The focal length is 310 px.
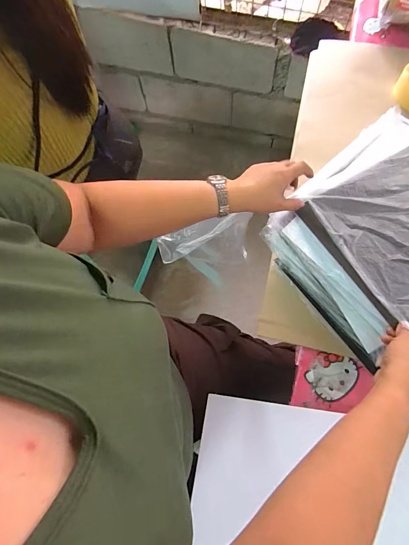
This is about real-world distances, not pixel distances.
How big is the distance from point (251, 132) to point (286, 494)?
4.629ft

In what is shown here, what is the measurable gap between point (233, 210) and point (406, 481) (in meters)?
0.476

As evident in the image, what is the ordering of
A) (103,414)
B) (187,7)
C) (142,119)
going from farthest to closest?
(142,119)
(187,7)
(103,414)

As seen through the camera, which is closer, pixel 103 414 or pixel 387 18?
pixel 103 414

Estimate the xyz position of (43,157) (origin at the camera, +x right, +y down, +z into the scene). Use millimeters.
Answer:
(-231, -176, 479)

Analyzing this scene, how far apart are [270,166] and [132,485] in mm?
408

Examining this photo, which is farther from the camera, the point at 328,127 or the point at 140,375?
the point at 328,127

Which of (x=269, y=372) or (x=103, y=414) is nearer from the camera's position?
(x=103, y=414)

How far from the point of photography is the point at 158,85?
4.125 ft

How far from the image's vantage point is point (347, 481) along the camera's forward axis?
0.276 m

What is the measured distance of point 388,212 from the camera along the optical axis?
1.594ft

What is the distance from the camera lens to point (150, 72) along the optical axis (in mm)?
1223

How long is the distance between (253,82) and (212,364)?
108.8cm

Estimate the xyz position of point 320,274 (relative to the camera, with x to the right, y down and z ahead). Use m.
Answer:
(0.194, 0.000, 0.483)

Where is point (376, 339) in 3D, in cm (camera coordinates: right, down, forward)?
(26.8, 10.0, 45.0)

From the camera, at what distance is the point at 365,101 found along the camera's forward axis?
2.047 ft

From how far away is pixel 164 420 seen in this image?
0.274 metres

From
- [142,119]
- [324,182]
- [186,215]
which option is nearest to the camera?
[186,215]

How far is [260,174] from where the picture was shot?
17.62 inches

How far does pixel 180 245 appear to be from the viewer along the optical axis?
57.8cm

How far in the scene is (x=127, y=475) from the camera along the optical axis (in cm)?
22.2

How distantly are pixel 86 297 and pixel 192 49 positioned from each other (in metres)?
1.184

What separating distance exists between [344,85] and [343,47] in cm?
14.5
